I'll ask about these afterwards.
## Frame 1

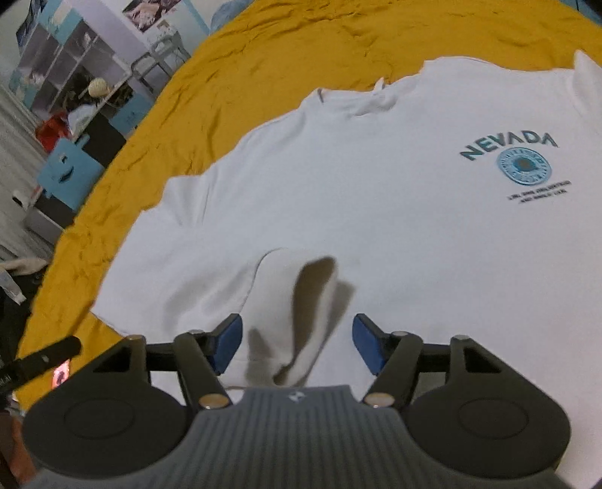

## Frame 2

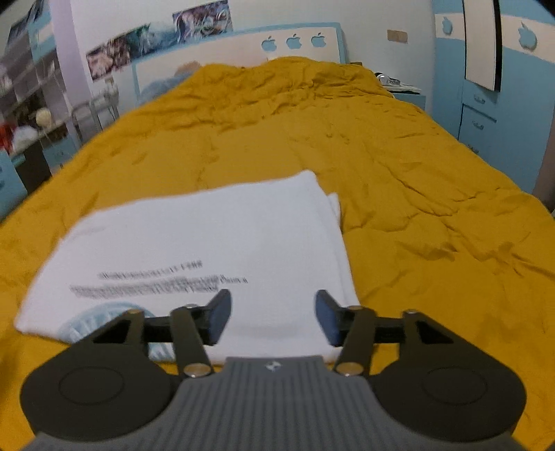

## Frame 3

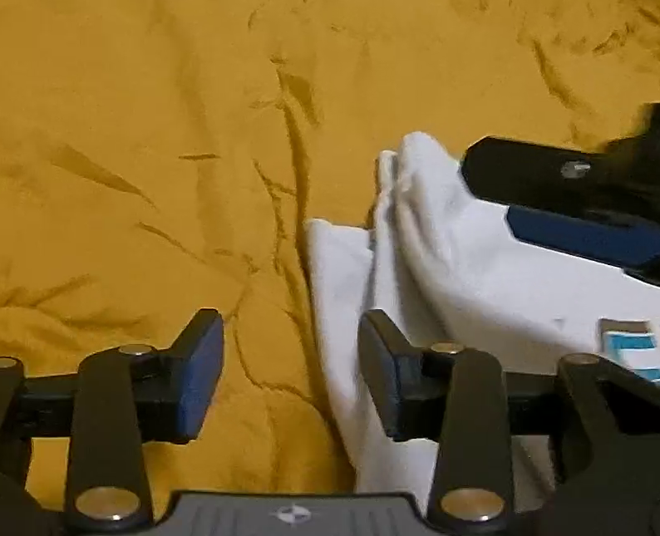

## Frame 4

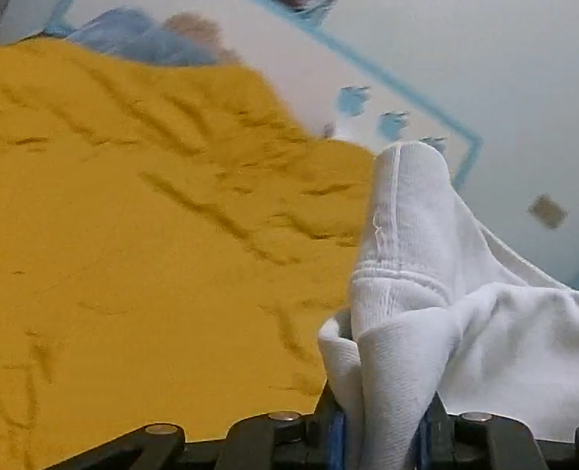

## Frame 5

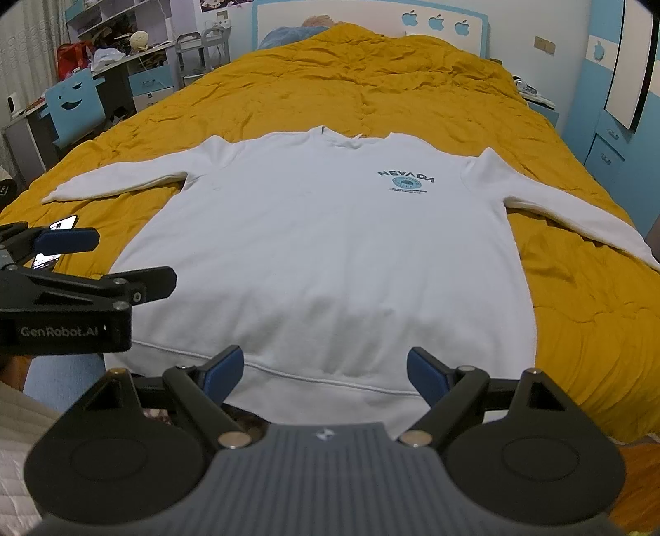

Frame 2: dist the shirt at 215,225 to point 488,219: 16 inches
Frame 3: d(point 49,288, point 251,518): 7 inches
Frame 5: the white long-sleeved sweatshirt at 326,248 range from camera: 14 inches
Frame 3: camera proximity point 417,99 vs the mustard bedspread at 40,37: the mustard bedspread at 40,37
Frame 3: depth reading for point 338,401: 10 inches
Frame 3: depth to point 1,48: 11 inches
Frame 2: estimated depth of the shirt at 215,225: 15 inches
